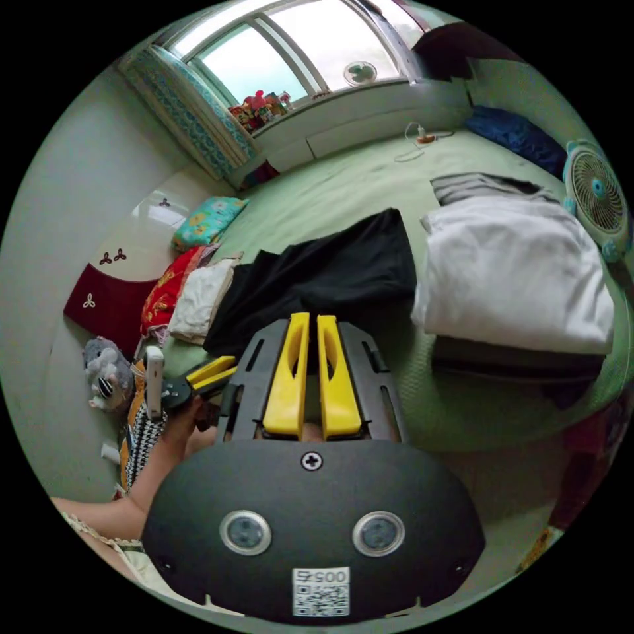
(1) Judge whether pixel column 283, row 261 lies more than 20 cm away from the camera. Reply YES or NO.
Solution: YES.
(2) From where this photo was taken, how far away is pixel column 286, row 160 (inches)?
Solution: 44.0 in.
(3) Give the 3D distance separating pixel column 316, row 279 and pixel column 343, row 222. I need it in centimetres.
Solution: 20.1 cm.
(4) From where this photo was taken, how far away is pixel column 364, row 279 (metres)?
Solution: 0.306 m.
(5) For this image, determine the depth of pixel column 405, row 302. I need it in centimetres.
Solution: 25.9 cm.
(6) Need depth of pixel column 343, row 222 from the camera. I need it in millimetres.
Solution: 454 mm.
